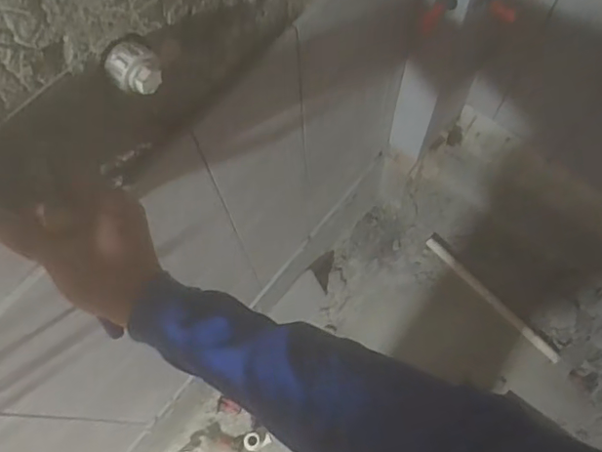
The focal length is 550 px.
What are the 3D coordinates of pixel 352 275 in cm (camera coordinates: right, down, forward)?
(14.5, 13.8, 152.6)

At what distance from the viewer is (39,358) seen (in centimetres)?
55.7

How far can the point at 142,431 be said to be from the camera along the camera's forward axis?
1.059m

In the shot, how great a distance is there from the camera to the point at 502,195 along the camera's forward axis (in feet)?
4.563

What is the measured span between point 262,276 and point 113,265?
0.669 meters

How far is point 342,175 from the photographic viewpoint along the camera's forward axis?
1.096 m

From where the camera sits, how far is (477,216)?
1.527m

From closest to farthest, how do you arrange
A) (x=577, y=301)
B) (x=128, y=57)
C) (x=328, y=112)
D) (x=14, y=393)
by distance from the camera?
(x=128, y=57) < (x=14, y=393) < (x=328, y=112) < (x=577, y=301)

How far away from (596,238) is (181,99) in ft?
3.682

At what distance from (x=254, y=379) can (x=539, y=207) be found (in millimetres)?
1152

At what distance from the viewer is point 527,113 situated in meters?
1.123

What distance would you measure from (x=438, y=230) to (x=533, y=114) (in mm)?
589

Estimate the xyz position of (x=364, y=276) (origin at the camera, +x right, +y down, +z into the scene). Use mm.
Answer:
(178, 141, 1530)

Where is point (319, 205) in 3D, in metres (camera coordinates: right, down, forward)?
(0.038, -0.041, 1.093)

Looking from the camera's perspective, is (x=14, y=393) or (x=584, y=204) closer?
(x=14, y=393)

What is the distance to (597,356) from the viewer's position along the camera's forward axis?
1.456 metres

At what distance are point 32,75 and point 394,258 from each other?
1.271 metres

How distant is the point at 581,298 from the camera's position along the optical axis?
1448mm

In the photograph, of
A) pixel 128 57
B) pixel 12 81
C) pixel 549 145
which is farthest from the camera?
pixel 549 145

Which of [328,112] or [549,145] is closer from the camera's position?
[328,112]

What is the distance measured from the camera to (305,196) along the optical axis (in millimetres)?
974

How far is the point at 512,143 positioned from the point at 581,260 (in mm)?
377

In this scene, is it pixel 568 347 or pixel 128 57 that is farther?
pixel 568 347
